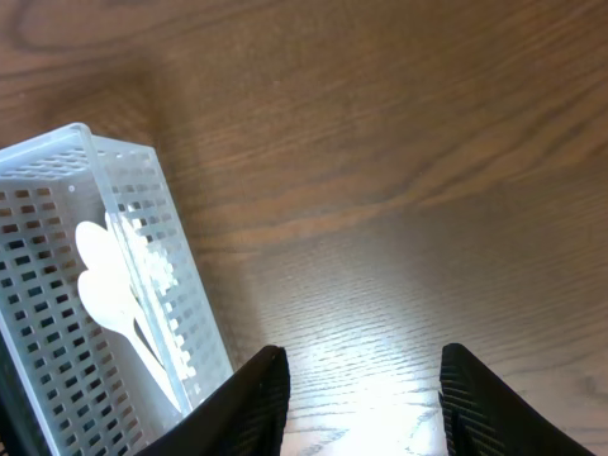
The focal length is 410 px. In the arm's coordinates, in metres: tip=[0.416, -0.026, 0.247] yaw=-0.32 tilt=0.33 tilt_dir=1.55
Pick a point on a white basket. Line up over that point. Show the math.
White basket: pixel (75, 176)
Where the gripper would land: (388, 233)
Offset right in the picture ≈ -0.280 m
Offset up in the picture ≈ 0.046 m
Picture right, in the arm's axes = (cos(yaw), sin(yaw)) = (cos(-0.32), sin(-0.32)) = (0.949, -0.315)
Picture up, in the arm's axes = (-sin(yaw), cos(yaw)) = (0.315, 0.949)
Move = offset right · picture right + offset up · picture up = -0.280 · (0.949, -0.315) + 0.046 · (0.315, 0.949) = (-0.251, 0.132) m
Goal = tip + move = (0.416, -0.026) + (-0.251, 0.132) = (0.165, 0.106) m
Distance to move = √((-0.251)² + 0.132²) = 0.284 m
Lined up before moving (within 0.02 m)? 0.284 ≥ 0.02, so no
